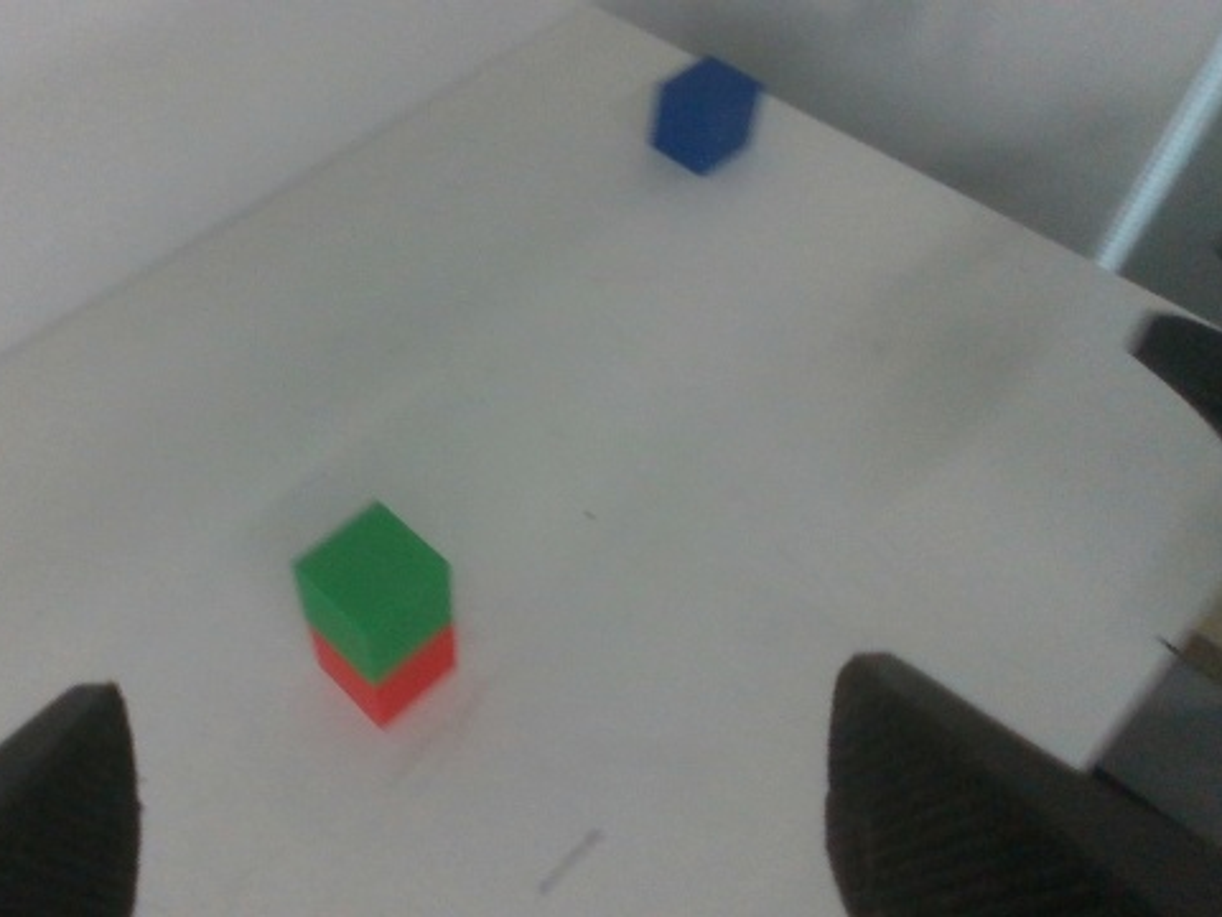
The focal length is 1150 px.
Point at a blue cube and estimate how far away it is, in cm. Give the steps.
Location: (706, 115)
Edges: (658, 92), (746, 137)
Size in the image = √((746 − 658)² + (137 − 92)²) = 99 px
Actual size ≈ 6.8 cm
Depth = focal length × actual size ÷ size in the image = 1150 × 6.8 ÷ 99 = 79.0 cm
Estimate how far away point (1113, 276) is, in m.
0.70
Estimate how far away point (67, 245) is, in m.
0.72
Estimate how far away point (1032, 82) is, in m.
0.88
